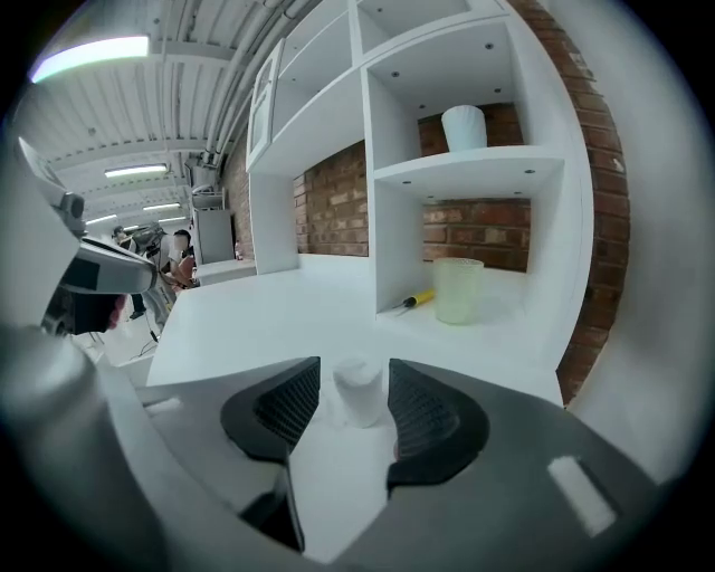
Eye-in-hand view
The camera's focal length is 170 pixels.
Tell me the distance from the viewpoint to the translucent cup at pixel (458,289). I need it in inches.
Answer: approx. 9 in
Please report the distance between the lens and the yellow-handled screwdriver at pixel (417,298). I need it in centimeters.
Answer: approx. 32 cm
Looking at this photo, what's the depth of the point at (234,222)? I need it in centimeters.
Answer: approx. 227 cm
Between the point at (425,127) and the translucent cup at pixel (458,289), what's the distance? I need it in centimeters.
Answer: approx. 54 cm
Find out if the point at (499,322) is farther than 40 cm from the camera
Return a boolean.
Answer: false
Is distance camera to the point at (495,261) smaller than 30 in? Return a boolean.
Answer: true
